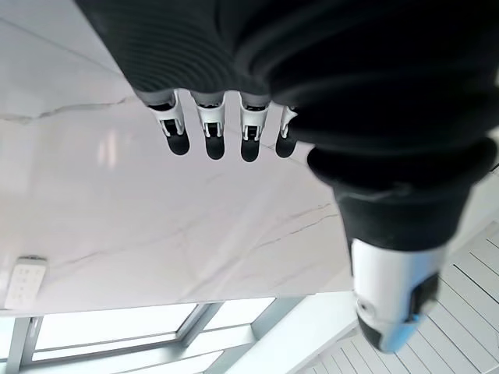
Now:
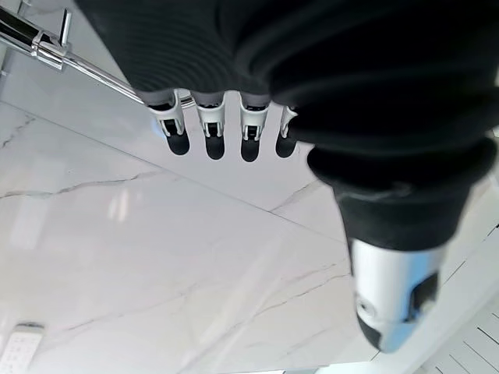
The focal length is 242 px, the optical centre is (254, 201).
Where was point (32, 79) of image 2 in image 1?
out of view
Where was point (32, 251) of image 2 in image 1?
[21, 184]
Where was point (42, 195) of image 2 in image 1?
[21, 122]
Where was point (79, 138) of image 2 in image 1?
[53, 53]
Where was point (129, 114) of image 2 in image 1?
hidden
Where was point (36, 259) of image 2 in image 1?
[27, 192]
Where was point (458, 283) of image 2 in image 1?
hidden
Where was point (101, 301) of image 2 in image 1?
[101, 236]
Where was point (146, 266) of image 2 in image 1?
[143, 201]
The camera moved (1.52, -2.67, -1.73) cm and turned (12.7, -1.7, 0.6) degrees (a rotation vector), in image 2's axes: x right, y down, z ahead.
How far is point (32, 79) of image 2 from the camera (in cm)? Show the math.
Match in image 1: out of view, so can't triangulate
Estimated depth ≈ 41.1 cm
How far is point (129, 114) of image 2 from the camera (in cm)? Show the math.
Match in image 1: hidden, so can't triangulate
Estimated depth ≈ 49.2 cm
